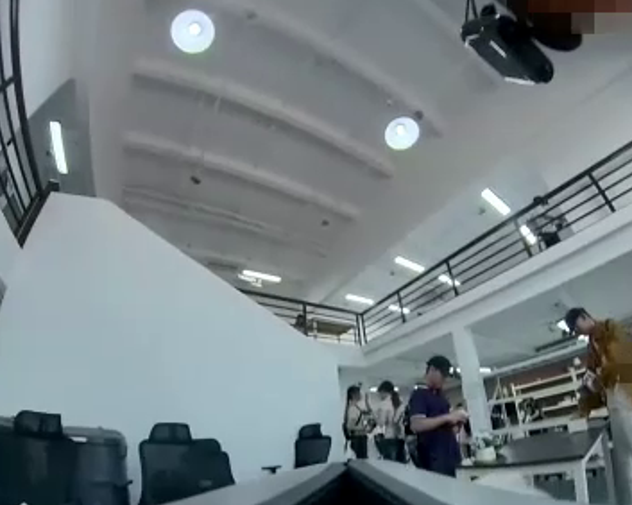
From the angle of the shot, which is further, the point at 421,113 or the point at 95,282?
the point at 421,113

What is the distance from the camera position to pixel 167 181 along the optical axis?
20.198 feet

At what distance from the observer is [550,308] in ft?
11.427

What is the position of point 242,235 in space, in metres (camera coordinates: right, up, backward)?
(-2.060, 0.515, -7.775)

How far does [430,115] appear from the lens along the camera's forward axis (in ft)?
17.172

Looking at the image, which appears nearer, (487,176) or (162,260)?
(162,260)

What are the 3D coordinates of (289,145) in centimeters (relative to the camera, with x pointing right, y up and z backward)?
(-58.7, 230.2, -596.2)

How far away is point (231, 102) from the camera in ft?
16.813

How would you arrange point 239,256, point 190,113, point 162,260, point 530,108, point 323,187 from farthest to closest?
point 239,256
point 323,187
point 190,113
point 530,108
point 162,260

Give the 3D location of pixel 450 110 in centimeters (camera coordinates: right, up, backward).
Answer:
(262.6, 306.3, -517.2)

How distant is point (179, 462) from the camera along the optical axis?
5.434ft

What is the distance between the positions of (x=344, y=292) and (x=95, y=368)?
25.192 feet

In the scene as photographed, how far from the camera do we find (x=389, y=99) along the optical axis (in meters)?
5.146

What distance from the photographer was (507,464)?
2.987ft

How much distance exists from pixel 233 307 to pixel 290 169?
4113 mm

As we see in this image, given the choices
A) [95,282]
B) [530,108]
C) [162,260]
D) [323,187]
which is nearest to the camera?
[95,282]

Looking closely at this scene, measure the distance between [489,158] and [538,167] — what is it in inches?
37.88

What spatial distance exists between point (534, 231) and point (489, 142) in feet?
7.016

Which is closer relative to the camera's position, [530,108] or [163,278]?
[163,278]

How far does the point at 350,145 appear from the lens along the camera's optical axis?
5816 millimetres

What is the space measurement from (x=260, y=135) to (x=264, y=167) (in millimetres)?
778

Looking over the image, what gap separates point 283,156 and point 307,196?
1099mm

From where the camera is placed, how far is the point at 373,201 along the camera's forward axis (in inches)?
281.08
